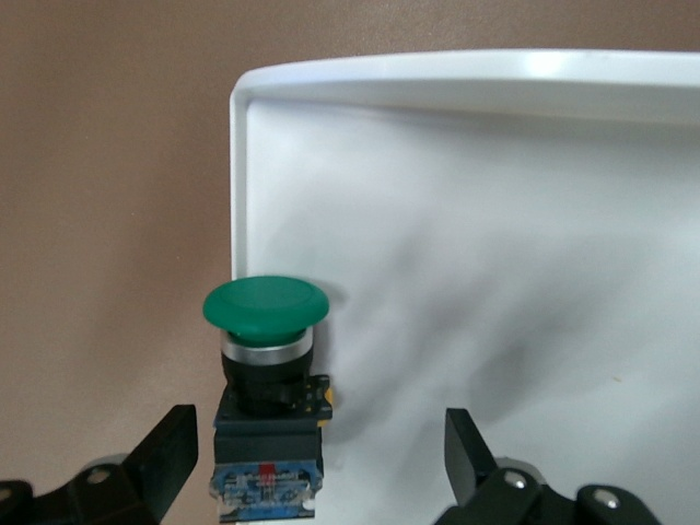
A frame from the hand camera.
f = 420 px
In gripper coordinates, the offset from the fingertips to the green cap is 16mm left, 49mm up and 29mm back.
